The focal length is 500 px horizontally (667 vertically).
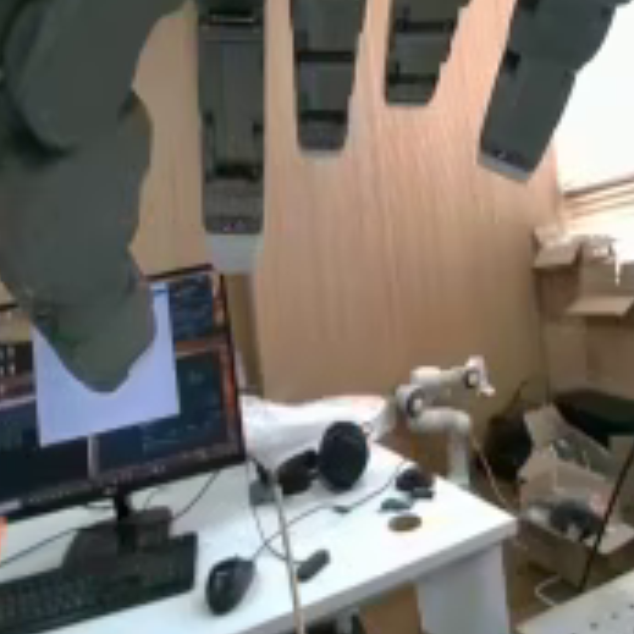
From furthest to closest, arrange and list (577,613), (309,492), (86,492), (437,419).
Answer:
(437,419), (309,492), (86,492), (577,613)

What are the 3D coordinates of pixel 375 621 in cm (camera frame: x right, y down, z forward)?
(23.3, 91.6, 206.5)

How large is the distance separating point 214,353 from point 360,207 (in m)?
1.95

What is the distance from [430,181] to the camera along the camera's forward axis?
3.02 m

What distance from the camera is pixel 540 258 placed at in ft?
10.55

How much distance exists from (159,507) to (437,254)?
2284 millimetres

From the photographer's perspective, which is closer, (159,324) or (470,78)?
(159,324)

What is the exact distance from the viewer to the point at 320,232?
9.096 feet

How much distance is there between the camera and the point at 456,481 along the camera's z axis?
2824 mm

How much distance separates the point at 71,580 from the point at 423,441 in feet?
7.92

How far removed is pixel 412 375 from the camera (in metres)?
2.78

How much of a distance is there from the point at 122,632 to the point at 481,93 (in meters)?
3.12

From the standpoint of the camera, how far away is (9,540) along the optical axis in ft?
3.60

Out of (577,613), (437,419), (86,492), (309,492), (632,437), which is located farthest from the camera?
(437,419)

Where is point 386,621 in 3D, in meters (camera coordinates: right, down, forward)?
(0.275, 0.911, 2.055)

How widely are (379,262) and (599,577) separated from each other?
4.982 feet

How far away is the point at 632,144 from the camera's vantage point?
2.96 m

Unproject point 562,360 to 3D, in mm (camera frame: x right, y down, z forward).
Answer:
(1512, 201, 3156)

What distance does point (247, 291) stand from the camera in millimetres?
2740

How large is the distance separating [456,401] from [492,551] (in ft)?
7.68

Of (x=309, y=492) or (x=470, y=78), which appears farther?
(x=470, y=78)

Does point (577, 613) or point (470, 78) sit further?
point (470, 78)

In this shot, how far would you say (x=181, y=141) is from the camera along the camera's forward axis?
2.71m
